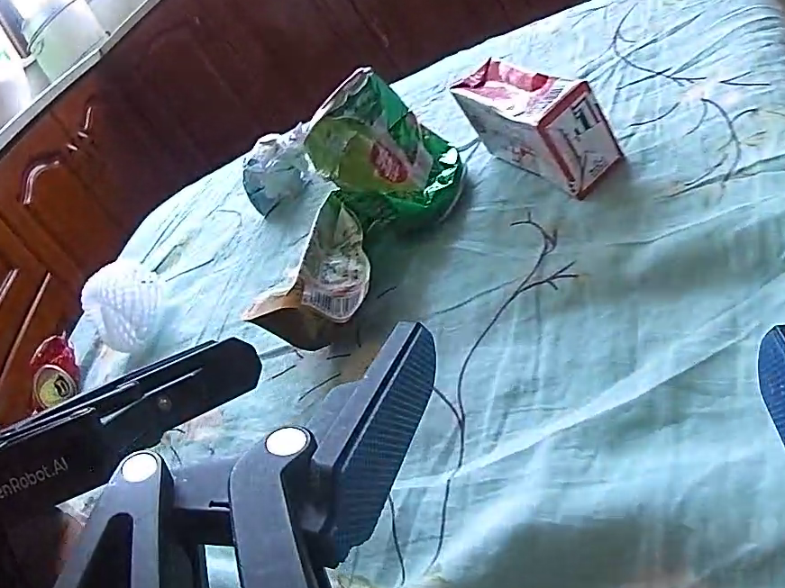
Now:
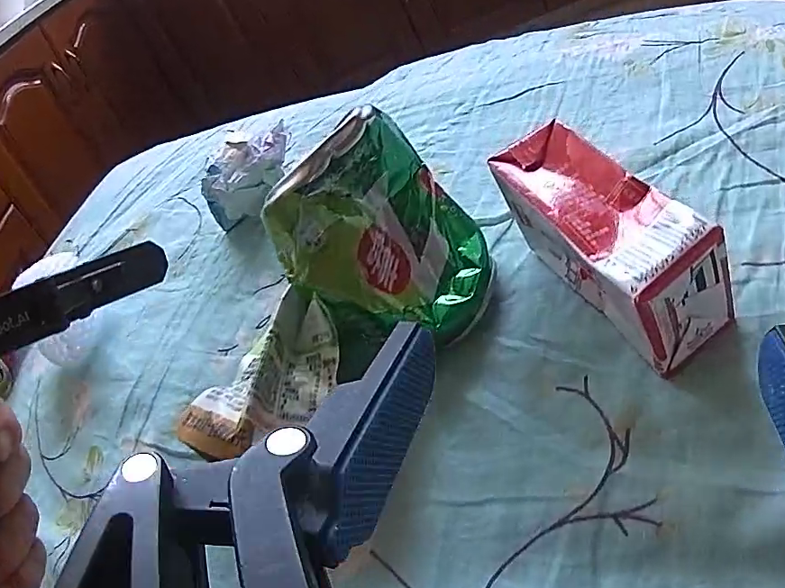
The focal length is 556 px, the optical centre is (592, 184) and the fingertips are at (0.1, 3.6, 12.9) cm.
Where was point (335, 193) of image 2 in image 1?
[352, 119]
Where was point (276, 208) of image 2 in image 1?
[314, 131]
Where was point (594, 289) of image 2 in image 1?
[529, 159]
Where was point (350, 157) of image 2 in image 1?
[359, 97]
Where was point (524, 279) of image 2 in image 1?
[488, 173]
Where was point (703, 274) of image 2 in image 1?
[584, 115]
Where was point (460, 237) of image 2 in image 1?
[440, 152]
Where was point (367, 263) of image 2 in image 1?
[377, 164]
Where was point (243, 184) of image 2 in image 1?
[278, 168]
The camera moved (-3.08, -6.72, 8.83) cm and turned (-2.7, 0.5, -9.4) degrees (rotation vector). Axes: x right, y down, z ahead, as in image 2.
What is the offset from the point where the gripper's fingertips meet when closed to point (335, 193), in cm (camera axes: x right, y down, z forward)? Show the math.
In image 1: (352, 119)
Lens distortion: too large to triangulate
Depth by eye ≈ 16.7 cm
Right of the camera ≈ -8.3 cm
Down from the camera ≈ 0.3 cm
From the fingertips = (right, down, depth) − fingertips = (-8.3, 0.3, 16.7) − (0.1, 3.6, 12.9) = (-8.4, -3.3, 3.8) cm
Would the fingertips close on that exact spot? no
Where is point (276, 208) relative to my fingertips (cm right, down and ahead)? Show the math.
In image 1: (314, 131)
Lens distortion: too large to triangulate
Depth by eye ≈ 15.5 cm
Right of the camera ≈ -10.0 cm
Down from the camera ≈ 0.8 cm
From the fingertips = (right, down, depth) − fingertips = (-10.0, 0.8, 15.5) − (0.1, 3.6, 12.9) = (-10.1, -2.8, 2.6) cm
Would the fingertips close on that exact spot? no
